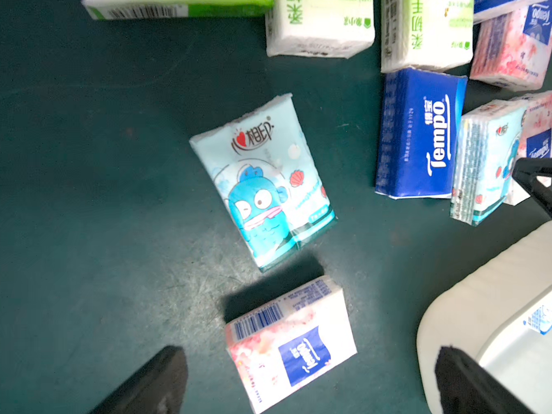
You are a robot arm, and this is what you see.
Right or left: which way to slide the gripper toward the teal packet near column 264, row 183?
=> left
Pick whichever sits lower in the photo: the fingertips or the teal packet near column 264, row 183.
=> the fingertips
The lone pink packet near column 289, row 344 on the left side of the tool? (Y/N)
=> Y
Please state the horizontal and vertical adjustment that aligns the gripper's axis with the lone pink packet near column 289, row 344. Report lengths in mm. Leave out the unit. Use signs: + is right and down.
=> [-14, 50]
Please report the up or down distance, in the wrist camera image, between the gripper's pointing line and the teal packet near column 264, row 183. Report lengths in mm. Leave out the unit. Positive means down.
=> -38
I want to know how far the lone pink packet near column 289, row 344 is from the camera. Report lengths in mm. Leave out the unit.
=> 161
